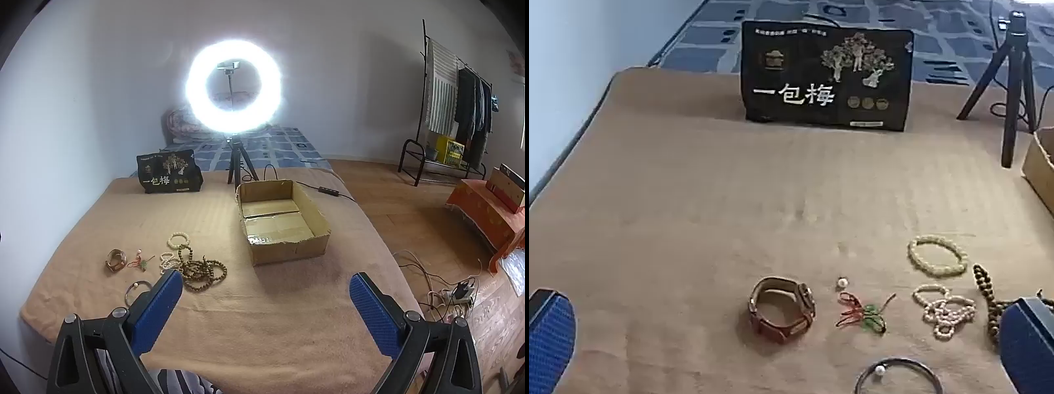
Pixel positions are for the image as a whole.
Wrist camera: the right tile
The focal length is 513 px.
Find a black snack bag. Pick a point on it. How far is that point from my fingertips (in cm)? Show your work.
Where the fingertips would meet: at (780, 286), depth ≈ 13.1 cm
Black snack bag: at (829, 81), depth ≈ 69.6 cm
Ahead = object depth − fingertip depth = 69.6 − 13.1 = 56.5 cm
Right of the fingertips ≈ 6.6 cm
Down from the fingertips ≈ -13.3 cm
Distance = √(ahead² + right² + down²) = √(56.5² + 6.6² + (-13.3)²) = 58.4 cm
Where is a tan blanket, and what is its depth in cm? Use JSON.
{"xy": [698, 209], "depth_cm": 56.7}
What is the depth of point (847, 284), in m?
0.47
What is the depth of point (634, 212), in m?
0.56
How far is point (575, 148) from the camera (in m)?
0.66
